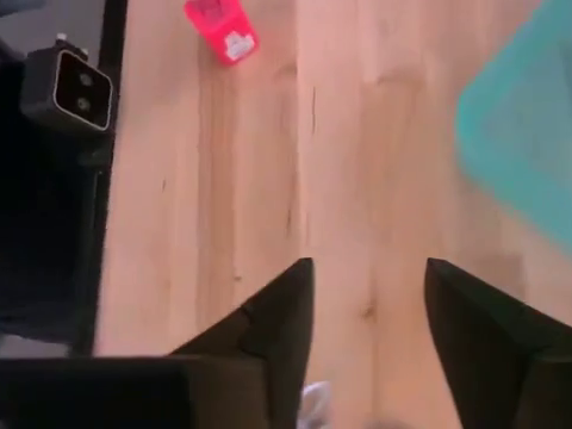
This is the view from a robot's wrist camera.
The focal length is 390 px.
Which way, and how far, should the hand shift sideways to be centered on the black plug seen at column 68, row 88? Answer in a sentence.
Measured sideways from the fingers, the position of the black plug seen at column 68, row 88 is 0.189 m left.
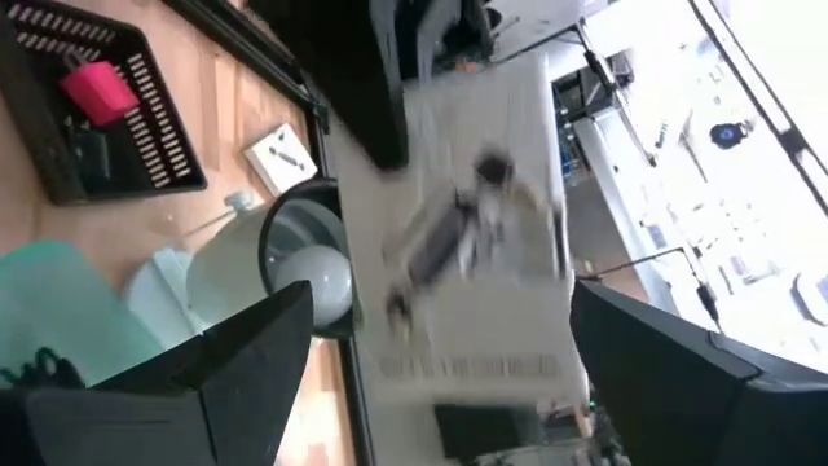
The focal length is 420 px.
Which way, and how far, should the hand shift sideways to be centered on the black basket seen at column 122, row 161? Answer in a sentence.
Measured sideways from the fingers, the position of the black basket seen at column 122, row 161 is 0.263 m left.
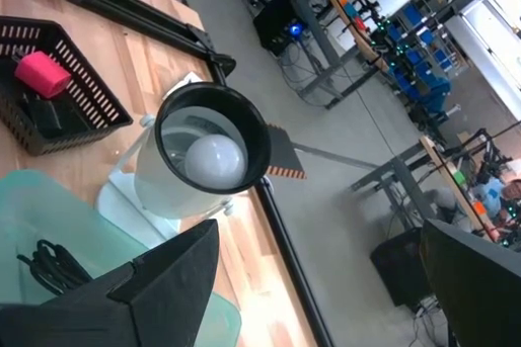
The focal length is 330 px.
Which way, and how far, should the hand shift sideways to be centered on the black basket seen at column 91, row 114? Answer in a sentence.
Measured sideways from the fingers, the position of the black basket seen at column 91, row 114 is 0.266 m left.
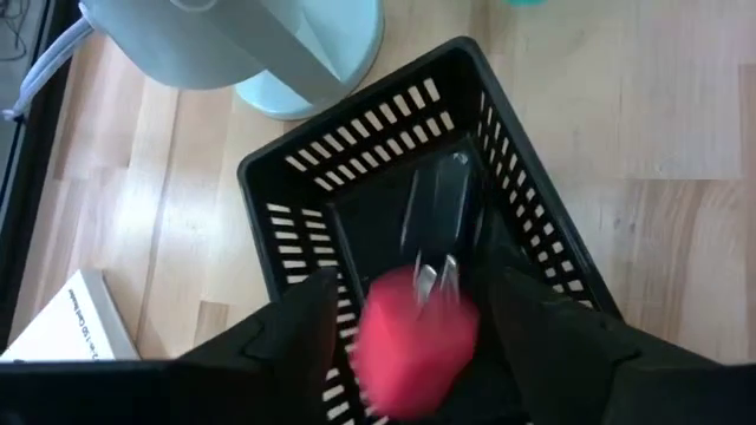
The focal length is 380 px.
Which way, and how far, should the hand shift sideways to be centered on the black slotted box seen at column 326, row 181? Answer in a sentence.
Measured sideways from the fingers, the position of the black slotted box seen at column 326, row 181 is 0.036 m left.
